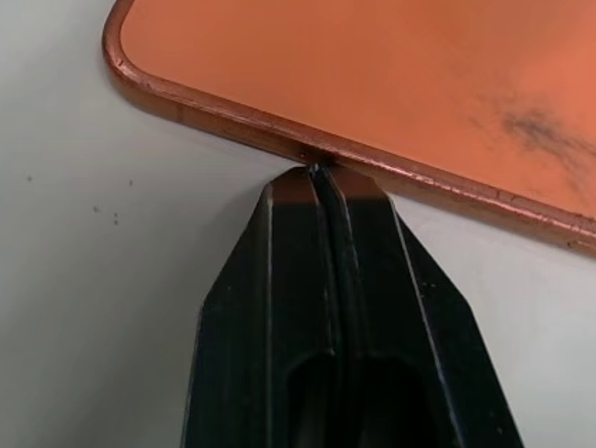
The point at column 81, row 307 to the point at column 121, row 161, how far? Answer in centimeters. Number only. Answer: 2.7
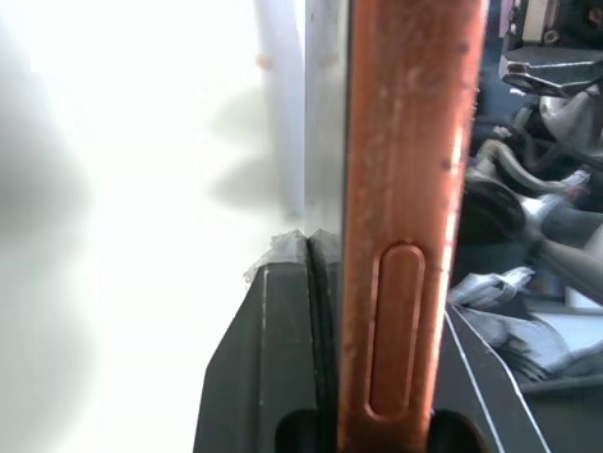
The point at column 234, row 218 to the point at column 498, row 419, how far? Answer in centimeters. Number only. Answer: 13.9
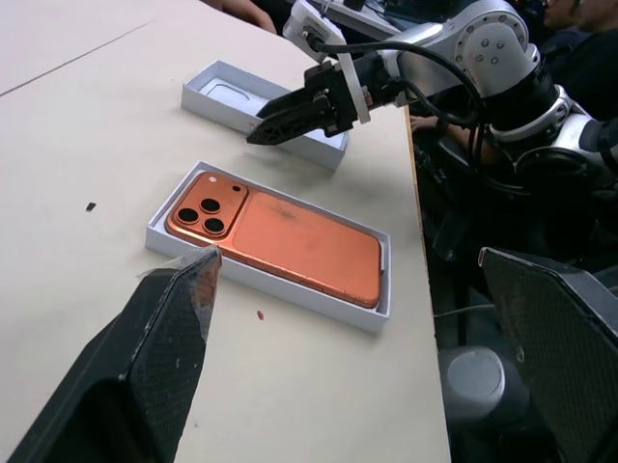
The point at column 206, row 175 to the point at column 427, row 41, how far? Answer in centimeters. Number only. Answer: 20.8
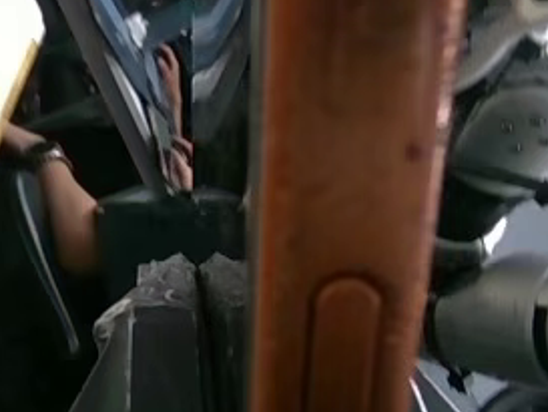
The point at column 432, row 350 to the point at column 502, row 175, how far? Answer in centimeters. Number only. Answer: 8.2
